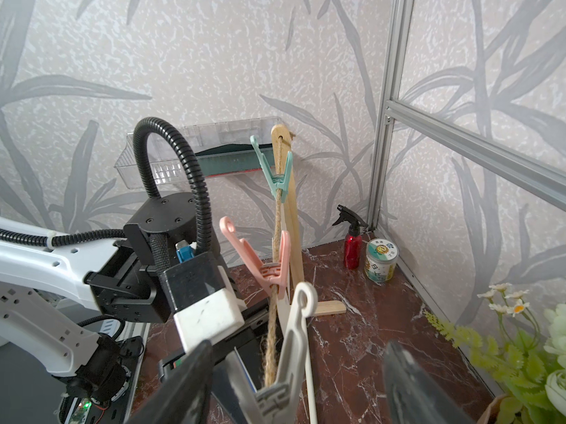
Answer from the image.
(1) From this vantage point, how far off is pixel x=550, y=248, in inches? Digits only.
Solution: 13.4
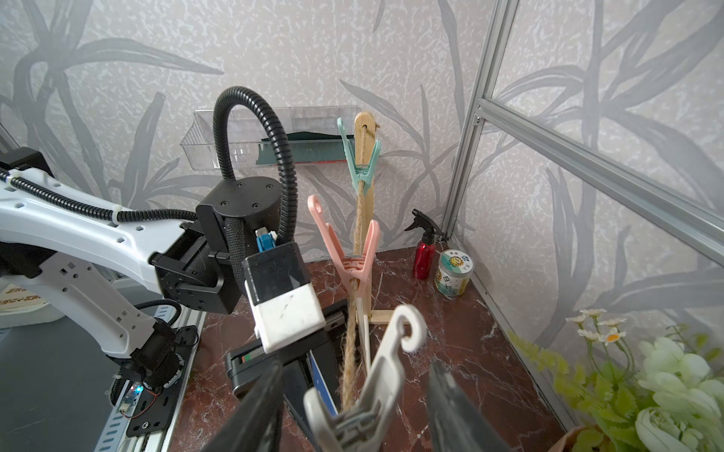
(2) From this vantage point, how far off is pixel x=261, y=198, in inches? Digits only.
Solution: 7.9
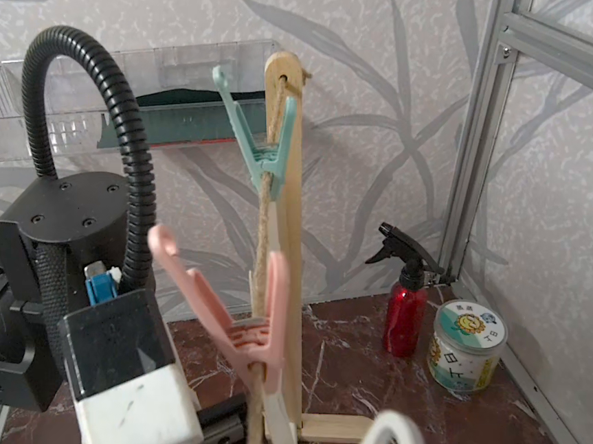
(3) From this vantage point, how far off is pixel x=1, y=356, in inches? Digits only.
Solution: 9.0
